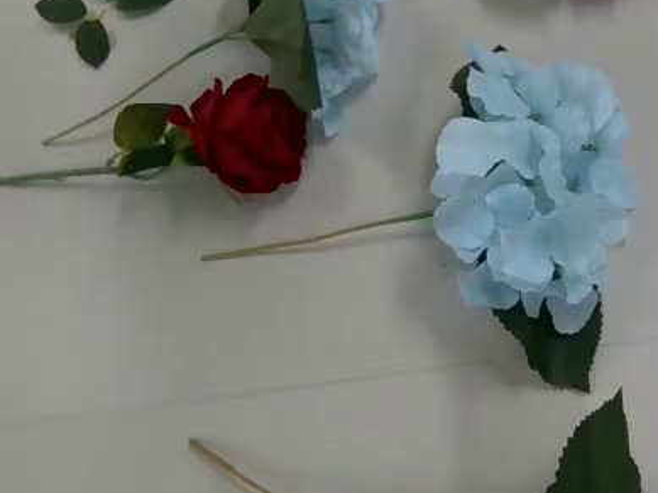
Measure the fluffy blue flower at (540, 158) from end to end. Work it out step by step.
True span ≈ 13.7 cm
Edges: (496, 307), (570, 62)
Span in pixels = √((570 - 496)² + (307 - 62)²) = 256 px
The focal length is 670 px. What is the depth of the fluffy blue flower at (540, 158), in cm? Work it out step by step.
Distance = focal length × true span / span in pixels = 670 × 13.7 / 256 = 35.9 cm
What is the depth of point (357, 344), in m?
0.422
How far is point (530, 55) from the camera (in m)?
0.482
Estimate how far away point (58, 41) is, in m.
0.561
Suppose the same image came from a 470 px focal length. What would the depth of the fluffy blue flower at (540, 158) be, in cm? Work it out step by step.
Distance = focal length × true span / span in pixels = 470 × 13.7 / 256 = 25.2 cm
